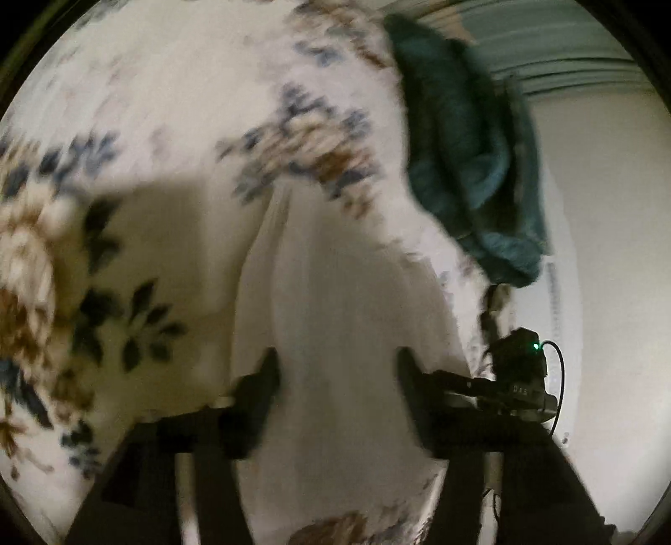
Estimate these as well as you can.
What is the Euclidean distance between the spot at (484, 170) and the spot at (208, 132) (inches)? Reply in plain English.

15.8 inches or so.

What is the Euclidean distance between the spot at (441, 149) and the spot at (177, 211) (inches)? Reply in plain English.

16.4 inches or so.

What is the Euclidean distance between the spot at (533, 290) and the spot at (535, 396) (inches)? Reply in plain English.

35.8 inches or so.

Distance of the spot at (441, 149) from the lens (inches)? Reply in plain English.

Somewhere near 14.7 inches.

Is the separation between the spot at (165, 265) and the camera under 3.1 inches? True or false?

False.

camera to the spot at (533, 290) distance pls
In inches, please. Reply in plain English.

It's 33.7 inches away.

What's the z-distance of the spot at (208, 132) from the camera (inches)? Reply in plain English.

6.2 inches.

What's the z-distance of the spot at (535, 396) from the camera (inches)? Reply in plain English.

About 7.9 inches from the camera.

